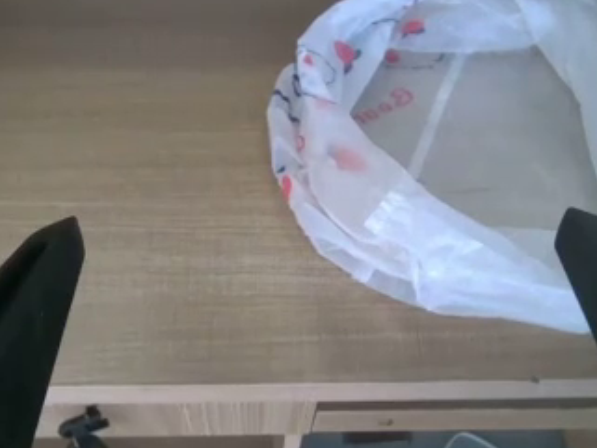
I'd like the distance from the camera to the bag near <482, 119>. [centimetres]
46.4
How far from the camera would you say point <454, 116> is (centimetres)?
46.3
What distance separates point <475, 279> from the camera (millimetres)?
299
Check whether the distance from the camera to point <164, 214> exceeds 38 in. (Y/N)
N
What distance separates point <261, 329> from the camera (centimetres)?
35.1
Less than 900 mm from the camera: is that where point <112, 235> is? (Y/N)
Y
